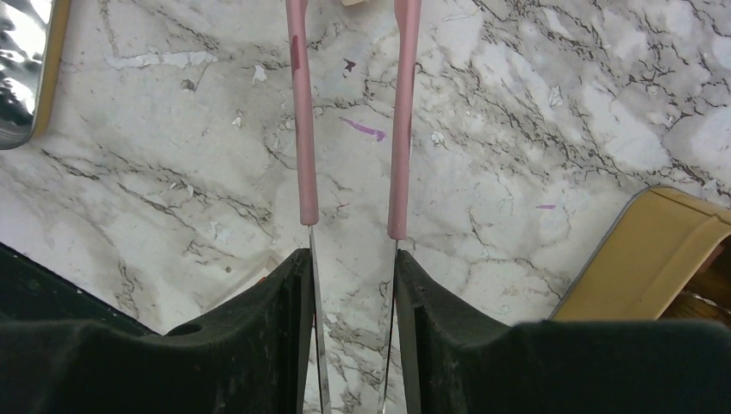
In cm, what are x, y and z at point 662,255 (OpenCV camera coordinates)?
(16.0, 2.5, 20.0)

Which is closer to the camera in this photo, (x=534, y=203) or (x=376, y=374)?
(x=534, y=203)

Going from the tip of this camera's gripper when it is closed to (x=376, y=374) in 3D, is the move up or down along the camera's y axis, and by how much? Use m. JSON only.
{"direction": "down", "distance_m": 0.101}

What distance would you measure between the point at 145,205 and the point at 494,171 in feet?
0.67

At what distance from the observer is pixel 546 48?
0.645 ft

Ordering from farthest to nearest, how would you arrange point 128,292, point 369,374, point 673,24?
1. point 369,374
2. point 128,292
3. point 673,24

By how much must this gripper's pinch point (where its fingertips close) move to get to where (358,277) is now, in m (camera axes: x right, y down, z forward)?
(-0.001, 0.025, 0.091)

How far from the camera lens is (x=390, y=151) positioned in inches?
8.32

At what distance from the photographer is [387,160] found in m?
0.21

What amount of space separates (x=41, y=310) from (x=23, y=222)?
2.32 inches

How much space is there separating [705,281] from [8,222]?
1.293 feet

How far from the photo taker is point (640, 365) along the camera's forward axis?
0.03 meters

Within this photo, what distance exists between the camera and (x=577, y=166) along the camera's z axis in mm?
222

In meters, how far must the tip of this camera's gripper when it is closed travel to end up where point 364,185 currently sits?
0.08

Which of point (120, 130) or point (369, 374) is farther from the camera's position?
point (369, 374)

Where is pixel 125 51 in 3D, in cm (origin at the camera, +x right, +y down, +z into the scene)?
(-12.1, -7.9, 18.5)

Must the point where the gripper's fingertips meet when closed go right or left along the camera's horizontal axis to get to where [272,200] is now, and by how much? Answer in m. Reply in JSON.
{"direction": "left", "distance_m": 0.050}

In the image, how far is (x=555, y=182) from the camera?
0.23m

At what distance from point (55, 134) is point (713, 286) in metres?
0.37

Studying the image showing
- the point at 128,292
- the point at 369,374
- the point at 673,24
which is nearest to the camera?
the point at 673,24

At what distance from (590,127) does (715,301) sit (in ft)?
0.39

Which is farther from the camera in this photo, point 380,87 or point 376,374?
point 376,374

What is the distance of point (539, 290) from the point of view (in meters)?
0.25

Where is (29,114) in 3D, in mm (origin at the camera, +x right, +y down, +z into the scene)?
(-174, -49, 190)

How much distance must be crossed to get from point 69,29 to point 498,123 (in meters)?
0.22

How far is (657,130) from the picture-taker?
0.711 ft

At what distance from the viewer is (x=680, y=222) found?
0.20m
